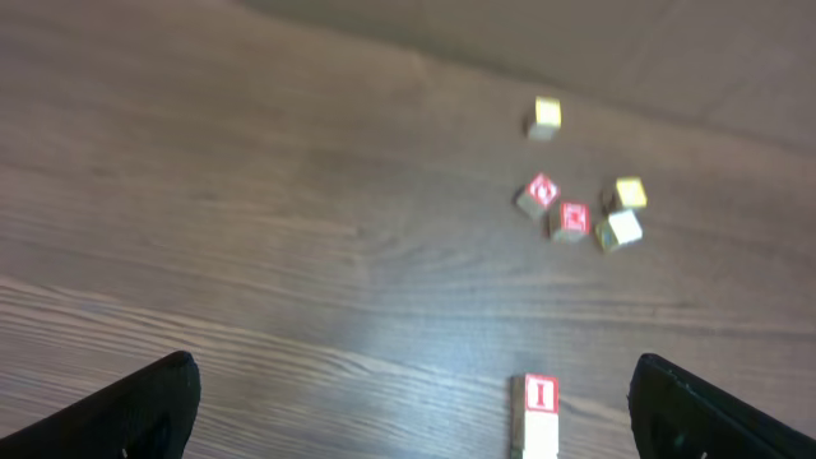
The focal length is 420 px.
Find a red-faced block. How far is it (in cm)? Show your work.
Position in the image: (537, 198)
Endpoints: (524, 210), (552, 182)
Apparent span = sqrt((552 - 524)**2 + (210 - 182)**2) = 40 px
Physical span ~ 4.1 cm
Distance = focal length * physical span / apparent span = 420 * 4.1 / 40 = 43.0 cm
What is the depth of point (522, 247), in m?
0.443
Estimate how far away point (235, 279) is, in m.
0.390
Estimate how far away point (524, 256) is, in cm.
44.0
